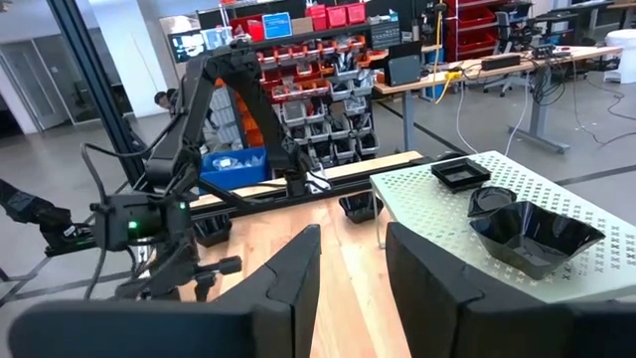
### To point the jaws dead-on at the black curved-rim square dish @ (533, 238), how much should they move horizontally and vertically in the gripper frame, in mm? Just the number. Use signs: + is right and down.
(225, 127)

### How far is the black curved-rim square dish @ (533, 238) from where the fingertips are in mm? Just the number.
334

